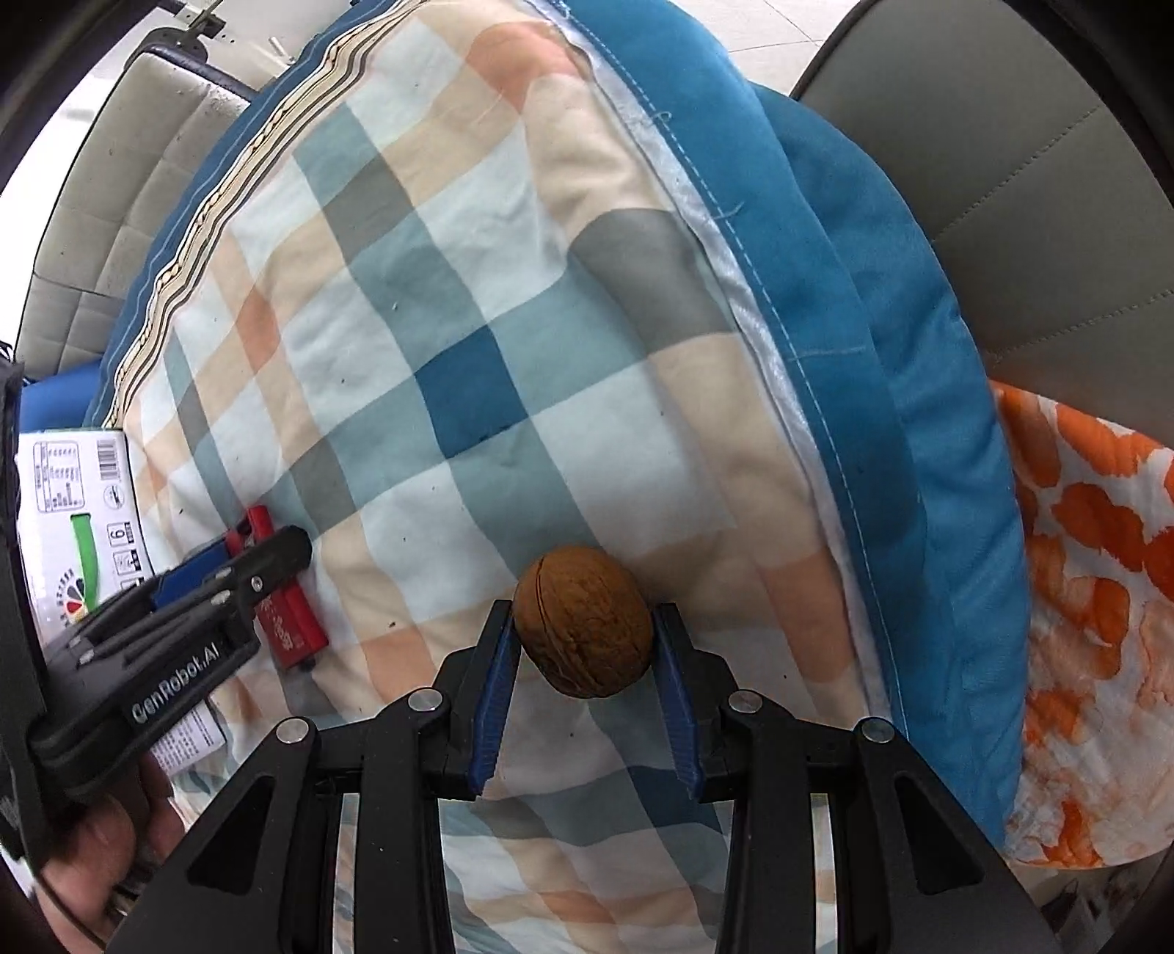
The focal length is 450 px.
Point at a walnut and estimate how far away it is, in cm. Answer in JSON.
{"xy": [580, 614], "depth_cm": 9.7}
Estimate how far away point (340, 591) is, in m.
0.143
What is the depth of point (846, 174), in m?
0.089
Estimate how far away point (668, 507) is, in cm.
10.8
